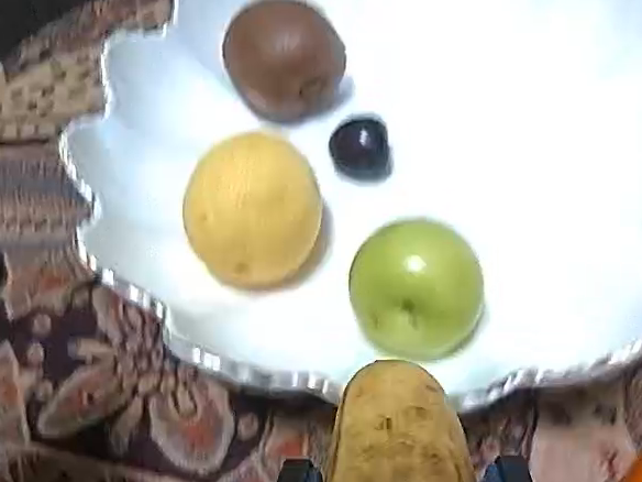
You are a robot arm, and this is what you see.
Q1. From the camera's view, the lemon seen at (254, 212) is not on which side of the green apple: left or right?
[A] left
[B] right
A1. [B] right

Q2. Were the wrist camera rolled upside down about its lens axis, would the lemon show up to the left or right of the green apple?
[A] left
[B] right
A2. [B] right

